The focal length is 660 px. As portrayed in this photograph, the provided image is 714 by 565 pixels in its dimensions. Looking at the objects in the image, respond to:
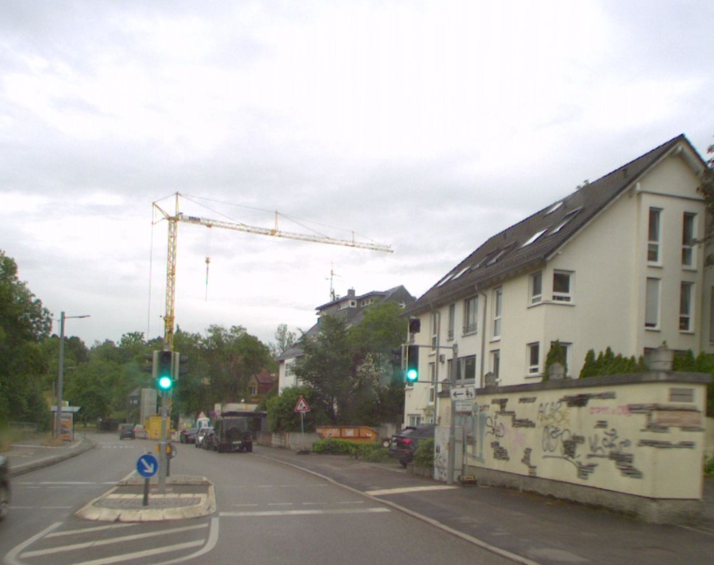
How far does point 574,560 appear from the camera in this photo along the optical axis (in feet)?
22.7

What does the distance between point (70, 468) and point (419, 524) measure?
16.9 m

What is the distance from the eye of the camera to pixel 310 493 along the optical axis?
1465 cm

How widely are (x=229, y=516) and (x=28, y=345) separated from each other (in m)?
73.7

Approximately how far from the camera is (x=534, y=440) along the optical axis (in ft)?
43.1

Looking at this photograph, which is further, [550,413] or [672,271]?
[672,271]

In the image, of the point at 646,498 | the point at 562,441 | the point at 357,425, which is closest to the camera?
the point at 646,498

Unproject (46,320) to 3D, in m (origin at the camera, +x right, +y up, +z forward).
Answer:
(-31.63, -3.86, 66.51)

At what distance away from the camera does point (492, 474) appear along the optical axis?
14.9m

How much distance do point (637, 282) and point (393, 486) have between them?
1642 cm

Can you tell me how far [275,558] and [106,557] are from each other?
6.57 ft

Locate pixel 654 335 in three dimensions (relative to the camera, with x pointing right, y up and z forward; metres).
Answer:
(11.74, -2.22, 27.04)

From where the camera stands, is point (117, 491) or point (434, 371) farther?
point (434, 371)

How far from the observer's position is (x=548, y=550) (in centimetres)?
753

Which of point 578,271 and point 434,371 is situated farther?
point 434,371

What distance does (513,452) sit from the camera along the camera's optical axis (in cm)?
1399

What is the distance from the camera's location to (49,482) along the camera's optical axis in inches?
659

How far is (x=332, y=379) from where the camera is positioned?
41.6 m

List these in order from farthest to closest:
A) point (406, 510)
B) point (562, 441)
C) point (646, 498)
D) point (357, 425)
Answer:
point (357, 425) → point (562, 441) → point (406, 510) → point (646, 498)

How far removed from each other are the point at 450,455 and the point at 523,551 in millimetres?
8331

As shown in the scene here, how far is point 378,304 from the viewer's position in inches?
2099

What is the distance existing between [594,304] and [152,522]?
21.1m

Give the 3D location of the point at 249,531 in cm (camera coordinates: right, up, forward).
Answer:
(-159, -357, 914)
